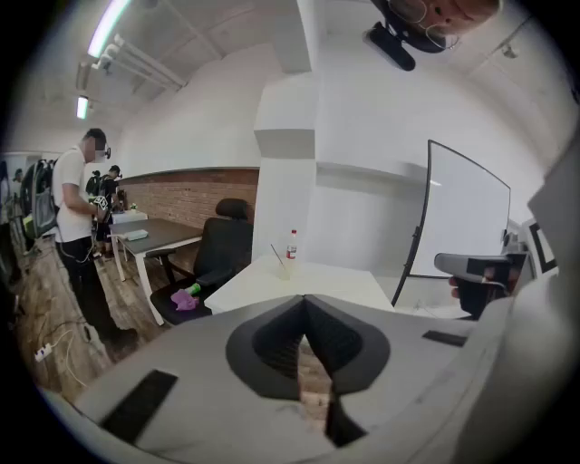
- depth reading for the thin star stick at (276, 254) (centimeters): 95
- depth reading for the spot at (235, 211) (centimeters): 110
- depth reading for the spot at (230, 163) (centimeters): 101
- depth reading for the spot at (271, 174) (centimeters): 89
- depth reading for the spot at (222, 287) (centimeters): 54
